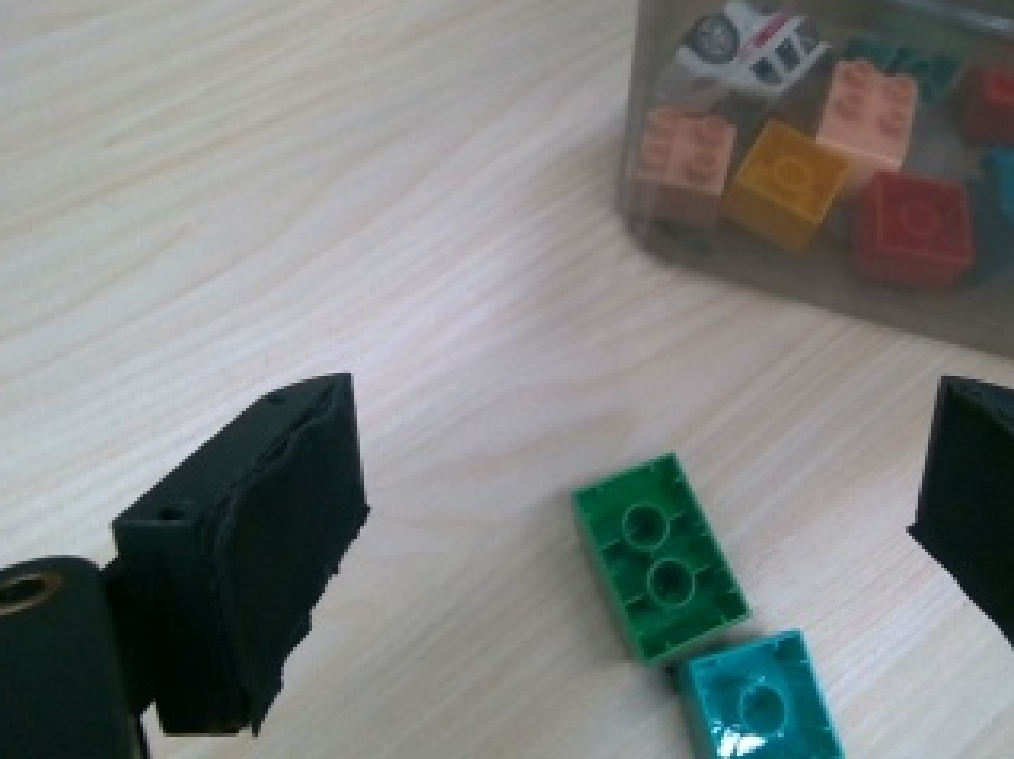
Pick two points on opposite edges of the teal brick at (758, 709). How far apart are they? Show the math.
True span: about 3.4 cm
Opposite edges: (691, 729), (820, 692)
Apparent span = sqrt((820 - 691)^2 + (729 - 692)^2) = 134 px
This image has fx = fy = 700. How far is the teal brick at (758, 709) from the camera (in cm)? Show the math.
Depth = focal length * true span / apparent span = 700 * 3.4 / 134 = 17.8 cm
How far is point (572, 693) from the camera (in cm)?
19.1
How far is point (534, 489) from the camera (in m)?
0.211
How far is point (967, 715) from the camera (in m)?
0.198
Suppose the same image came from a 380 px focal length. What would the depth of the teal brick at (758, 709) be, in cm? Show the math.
Depth = focal length * true span / apparent span = 380 * 3.4 / 134 = 9.6 cm
